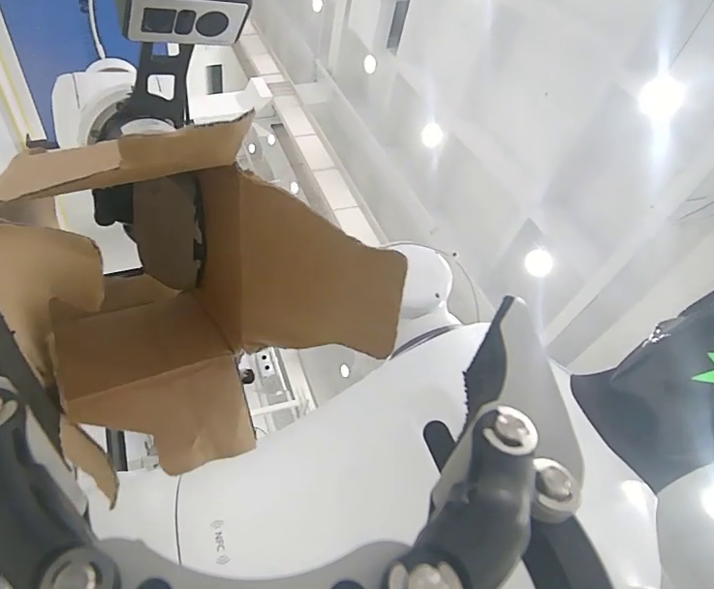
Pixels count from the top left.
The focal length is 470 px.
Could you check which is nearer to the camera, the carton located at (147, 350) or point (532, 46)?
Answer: The carton located at (147, 350).
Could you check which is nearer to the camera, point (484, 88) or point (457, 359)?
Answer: Point (457, 359).
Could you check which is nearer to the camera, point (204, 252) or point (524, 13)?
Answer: Point (204, 252).
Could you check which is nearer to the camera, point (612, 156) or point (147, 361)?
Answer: Point (147, 361).
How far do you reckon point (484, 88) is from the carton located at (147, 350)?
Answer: 4.82 metres.
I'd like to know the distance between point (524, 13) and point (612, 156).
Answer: 1.33 metres.
